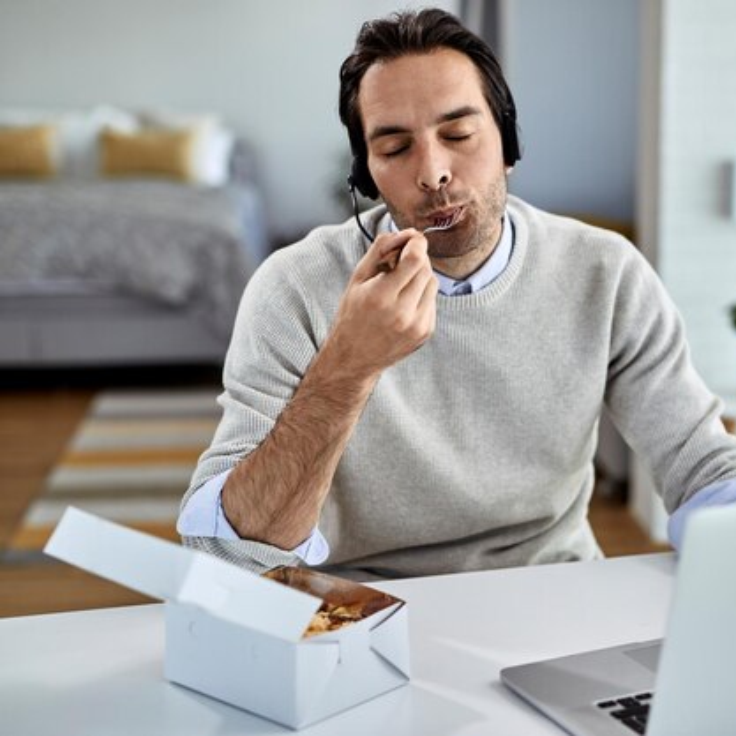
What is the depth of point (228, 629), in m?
1.03
